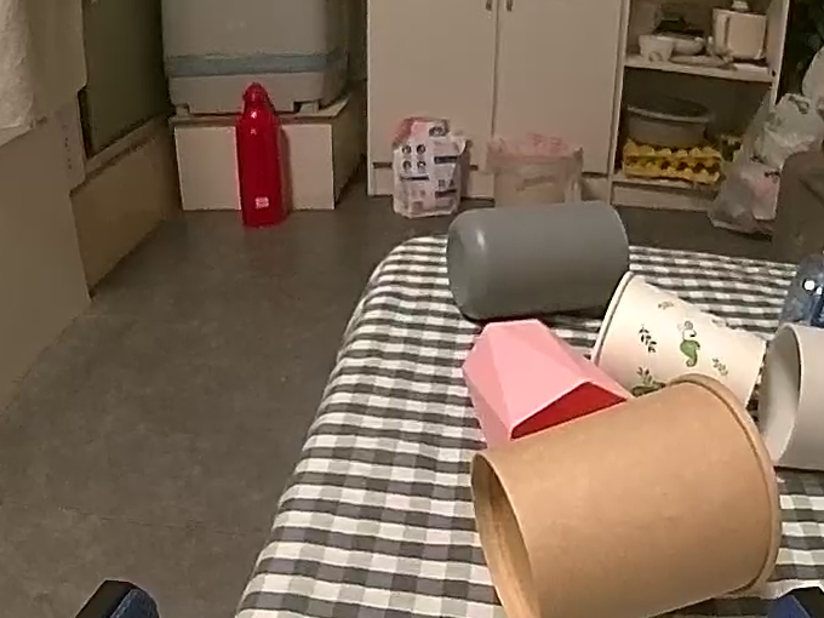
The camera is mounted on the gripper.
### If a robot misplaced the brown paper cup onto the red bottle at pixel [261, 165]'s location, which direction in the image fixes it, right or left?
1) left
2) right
2

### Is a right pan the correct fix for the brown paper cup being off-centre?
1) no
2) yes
2

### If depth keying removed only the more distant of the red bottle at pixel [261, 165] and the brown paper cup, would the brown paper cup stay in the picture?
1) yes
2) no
1

